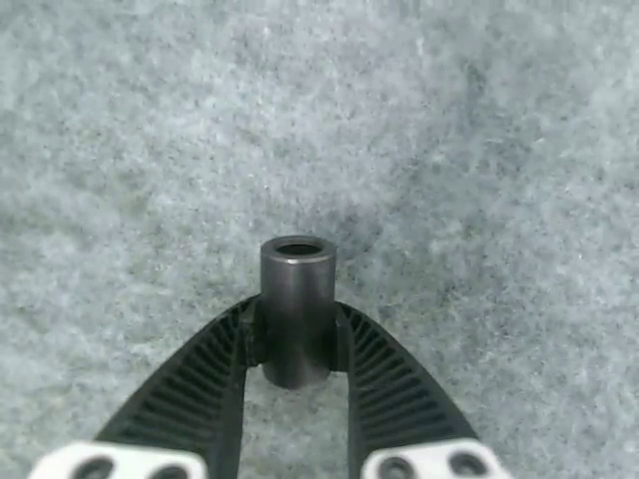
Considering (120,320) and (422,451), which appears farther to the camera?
(120,320)

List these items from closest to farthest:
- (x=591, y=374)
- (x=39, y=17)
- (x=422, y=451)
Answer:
(x=422, y=451), (x=39, y=17), (x=591, y=374)

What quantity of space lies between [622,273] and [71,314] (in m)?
0.175

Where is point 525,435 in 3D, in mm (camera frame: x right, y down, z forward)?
(64, 63, 147)

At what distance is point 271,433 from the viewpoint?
5.22 inches

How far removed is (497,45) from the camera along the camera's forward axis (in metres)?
0.150

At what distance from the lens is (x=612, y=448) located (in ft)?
0.497

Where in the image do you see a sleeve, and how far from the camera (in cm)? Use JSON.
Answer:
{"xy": [297, 294], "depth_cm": 11.0}

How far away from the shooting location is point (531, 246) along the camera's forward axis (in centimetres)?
15.0

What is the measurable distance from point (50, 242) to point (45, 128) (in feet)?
0.107

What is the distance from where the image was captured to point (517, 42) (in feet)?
0.497

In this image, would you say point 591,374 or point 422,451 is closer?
point 422,451

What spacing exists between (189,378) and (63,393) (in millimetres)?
56

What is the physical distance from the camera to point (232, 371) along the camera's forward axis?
98mm

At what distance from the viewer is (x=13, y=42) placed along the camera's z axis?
126 mm

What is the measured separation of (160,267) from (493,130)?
0.114 meters

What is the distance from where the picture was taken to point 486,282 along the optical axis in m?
0.147

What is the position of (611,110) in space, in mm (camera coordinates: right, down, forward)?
(98, -45, 156)
